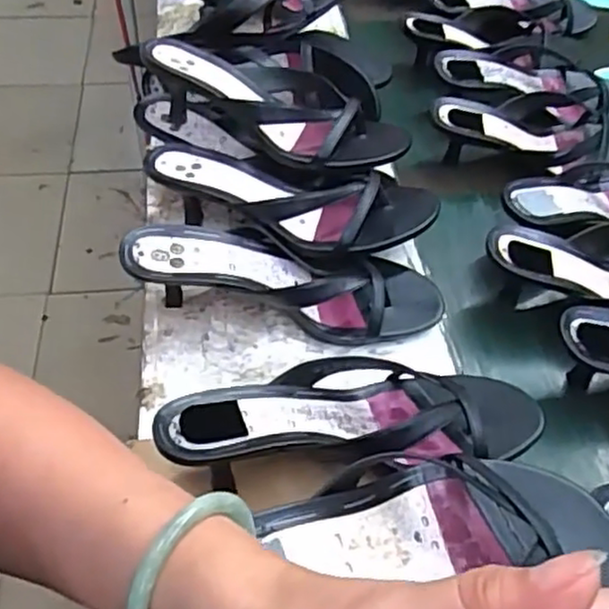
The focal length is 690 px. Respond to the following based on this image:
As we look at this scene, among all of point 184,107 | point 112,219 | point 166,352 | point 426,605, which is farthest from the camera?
point 112,219

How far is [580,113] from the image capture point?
0.730 meters

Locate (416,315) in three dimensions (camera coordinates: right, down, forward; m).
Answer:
(0.086, 0.008, 0.528)

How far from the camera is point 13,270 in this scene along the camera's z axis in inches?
59.44

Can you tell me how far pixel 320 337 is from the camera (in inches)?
20.64

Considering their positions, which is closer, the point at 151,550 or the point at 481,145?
the point at 151,550

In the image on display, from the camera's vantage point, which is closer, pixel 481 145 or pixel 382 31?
pixel 481 145

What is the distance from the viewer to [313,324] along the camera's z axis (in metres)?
0.520

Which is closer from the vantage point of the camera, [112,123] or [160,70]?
[160,70]

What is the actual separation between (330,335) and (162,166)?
0.197 metres

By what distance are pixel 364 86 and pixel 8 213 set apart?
1.243 m

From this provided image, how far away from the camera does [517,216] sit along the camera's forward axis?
0.579 metres

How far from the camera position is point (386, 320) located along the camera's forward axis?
52.3 cm

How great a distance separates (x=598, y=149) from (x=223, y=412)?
509mm

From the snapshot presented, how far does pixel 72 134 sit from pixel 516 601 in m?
1.873

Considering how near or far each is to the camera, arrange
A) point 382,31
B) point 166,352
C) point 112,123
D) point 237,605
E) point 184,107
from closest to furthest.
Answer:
point 237,605 → point 166,352 → point 184,107 → point 382,31 → point 112,123

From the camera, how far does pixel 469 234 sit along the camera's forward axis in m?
0.644

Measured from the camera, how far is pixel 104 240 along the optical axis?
5.151ft

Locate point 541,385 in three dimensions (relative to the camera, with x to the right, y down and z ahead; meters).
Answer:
(0.190, 0.064, 0.560)

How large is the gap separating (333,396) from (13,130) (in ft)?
5.410

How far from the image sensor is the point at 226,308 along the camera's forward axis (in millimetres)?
545

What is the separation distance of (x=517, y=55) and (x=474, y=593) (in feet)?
2.369

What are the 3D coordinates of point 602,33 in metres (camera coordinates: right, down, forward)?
(0.402, -0.366, 0.895)
